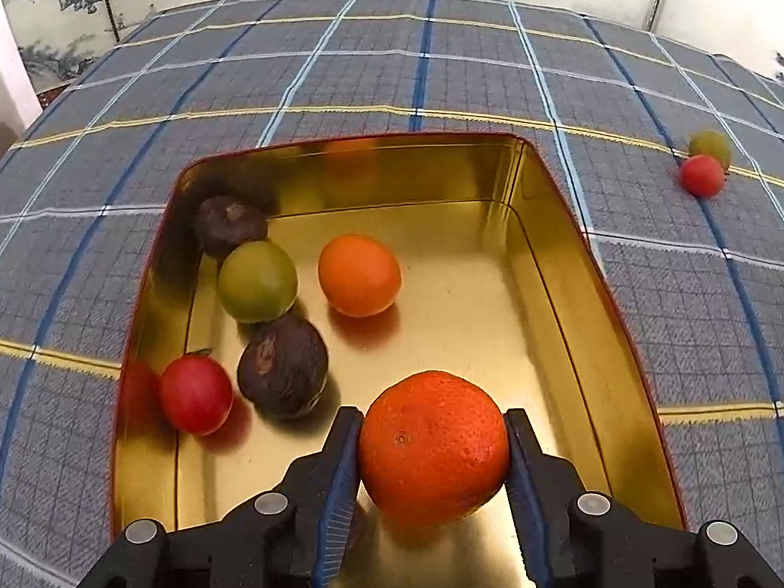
In a mirrored copy of this image, which would be further left, the green fruit at x=257, y=286 or the large orange at x=433, y=438?
A: the green fruit B: the large orange
B
Turn the image a quarter turn anticlockwise: which of the smaller orange at x=361, y=279 or the large orange at x=433, y=438 is then nearer the left-hand edge?
A: the smaller orange B: the large orange
A
A tray lid slides in from the camera's right side. Which is hidden first: the large orange at x=433, y=438 or the green fruit at x=257, y=286?
A: the large orange B: the green fruit
A
If the camera's near clipping plane were pushed steadily outward, which of the smaller orange at x=361, y=279 or the large orange at x=433, y=438 would get clipped first?
A: the large orange B: the smaller orange
A
By the rule that equal-sized things look smaller with distance, which of two equal-sized objects at these positions would seem smallest, the smaller orange at x=361, y=279 or the large orange at x=433, y=438?
A: the smaller orange B: the large orange
A
